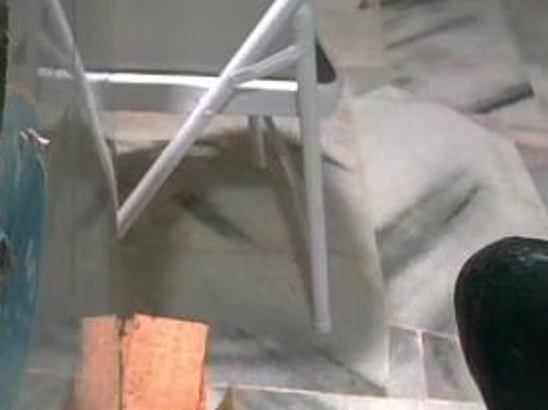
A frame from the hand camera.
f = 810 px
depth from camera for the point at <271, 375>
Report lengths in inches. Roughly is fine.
41 inches

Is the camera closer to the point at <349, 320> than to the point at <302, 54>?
no

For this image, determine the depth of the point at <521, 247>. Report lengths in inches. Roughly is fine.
4 inches

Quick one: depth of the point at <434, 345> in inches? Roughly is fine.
44 inches

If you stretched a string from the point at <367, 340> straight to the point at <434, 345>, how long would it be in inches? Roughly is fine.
4 inches

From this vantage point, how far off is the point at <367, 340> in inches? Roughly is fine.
44 inches

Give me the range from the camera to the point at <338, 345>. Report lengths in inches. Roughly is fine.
43 inches

